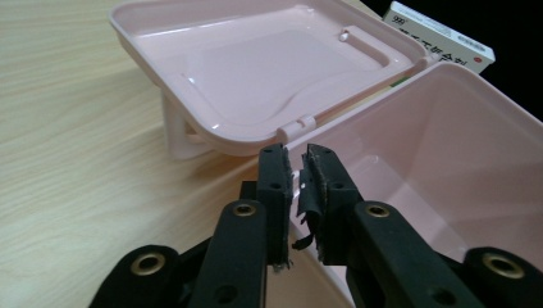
From the lens, the surface at <541, 191> is about 21.7cm away.
The photo places the surface at <539, 177> at a depth of 21.4cm.
Between the surface at <466, 55> and the surface at <436, 247>, the one that comes first in depth is the surface at <436, 247>.
The direct distance between the surface at <427, 207> and the surface at <541, 191> works out to 9.4cm.
The additional distance from the camera to the surface at <427, 207>, beyond the surface at <132, 175>, is 6.0cm.
Taking depth into account, the surface at <436, 247> and the surface at <539, 177> are 10.3cm apart.
